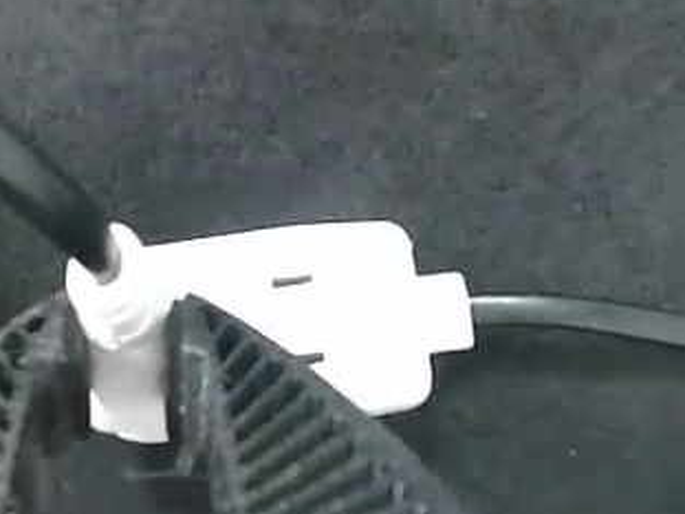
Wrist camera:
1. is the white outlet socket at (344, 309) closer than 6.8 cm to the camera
No
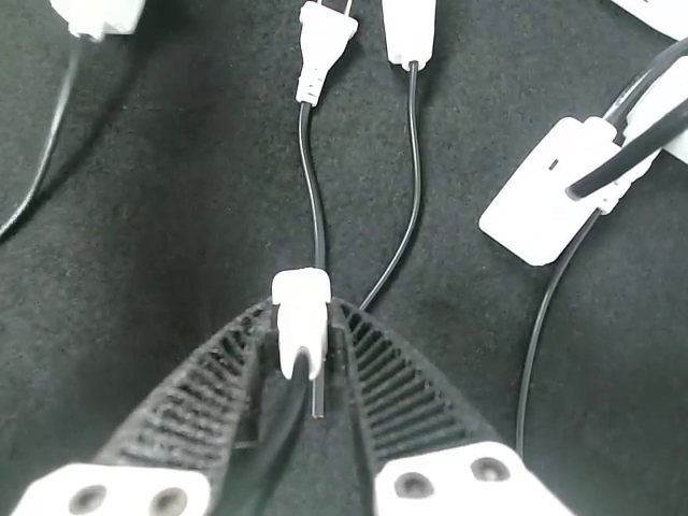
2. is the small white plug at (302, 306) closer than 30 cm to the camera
Yes
